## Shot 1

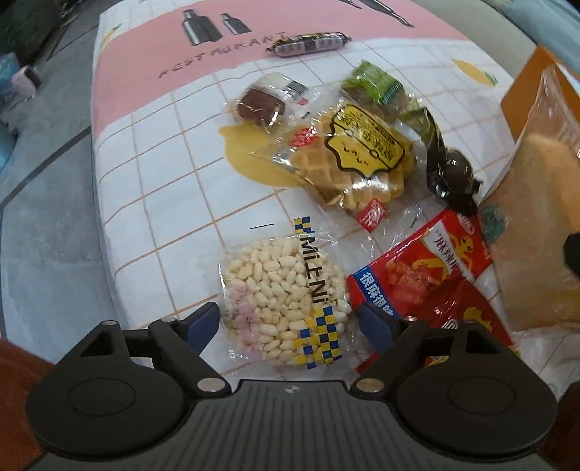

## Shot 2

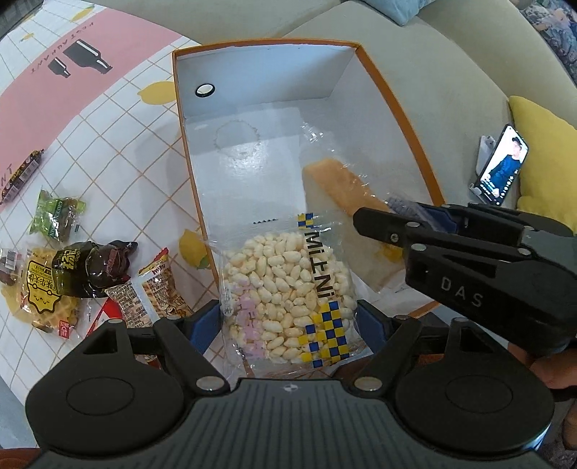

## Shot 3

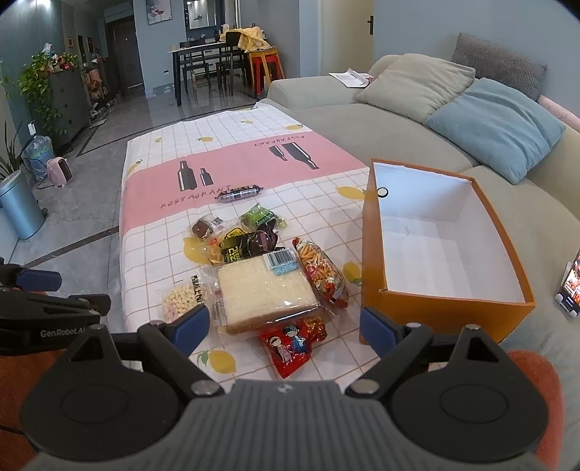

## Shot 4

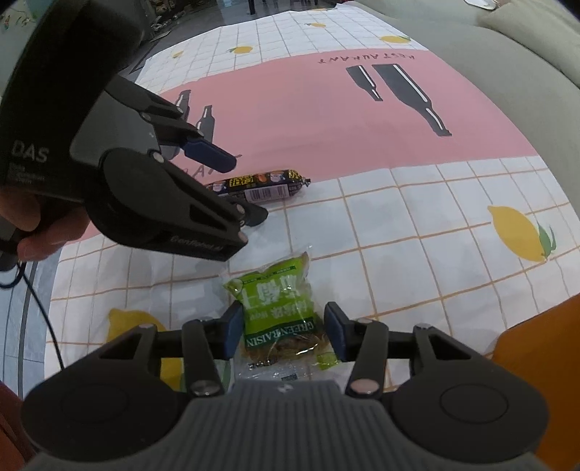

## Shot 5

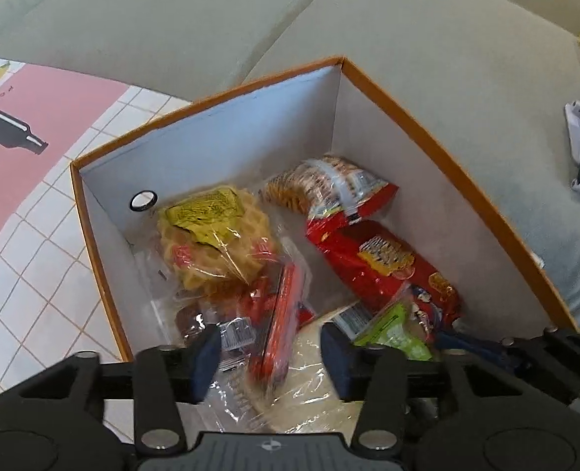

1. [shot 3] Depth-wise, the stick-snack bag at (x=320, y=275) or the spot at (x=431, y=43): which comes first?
Pretty sure it's the stick-snack bag at (x=320, y=275).
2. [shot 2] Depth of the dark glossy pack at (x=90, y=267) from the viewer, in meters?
The camera is 0.221 m from the dark glossy pack at (x=90, y=267).
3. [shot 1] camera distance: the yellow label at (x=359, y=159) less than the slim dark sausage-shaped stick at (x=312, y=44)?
yes
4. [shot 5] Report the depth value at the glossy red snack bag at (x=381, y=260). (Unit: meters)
Roughly 0.262 m.
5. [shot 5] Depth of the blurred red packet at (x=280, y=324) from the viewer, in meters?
0.231 m.
